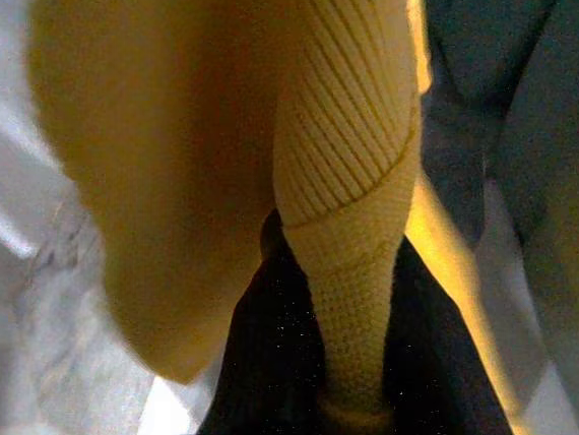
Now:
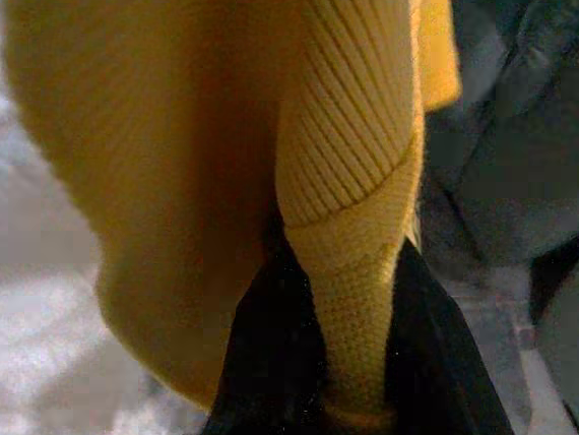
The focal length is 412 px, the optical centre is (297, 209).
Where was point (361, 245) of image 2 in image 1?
moved
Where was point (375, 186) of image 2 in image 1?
moved
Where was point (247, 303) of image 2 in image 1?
on the gripper
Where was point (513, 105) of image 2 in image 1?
out of view
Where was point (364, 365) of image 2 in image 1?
moved
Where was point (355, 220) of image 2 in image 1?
moved
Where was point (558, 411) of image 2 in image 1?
[509, 235]
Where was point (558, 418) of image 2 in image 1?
[507, 240]
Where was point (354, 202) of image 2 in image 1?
moved
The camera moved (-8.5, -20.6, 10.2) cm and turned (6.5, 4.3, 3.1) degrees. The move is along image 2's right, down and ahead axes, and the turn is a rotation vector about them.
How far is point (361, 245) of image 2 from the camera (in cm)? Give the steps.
Match in image 1: it moved, so can't triangulate
Depth ~ 5.5 cm
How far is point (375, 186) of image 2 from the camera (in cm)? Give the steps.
Match in image 1: it moved, so can't triangulate
Depth ~ 5.5 cm
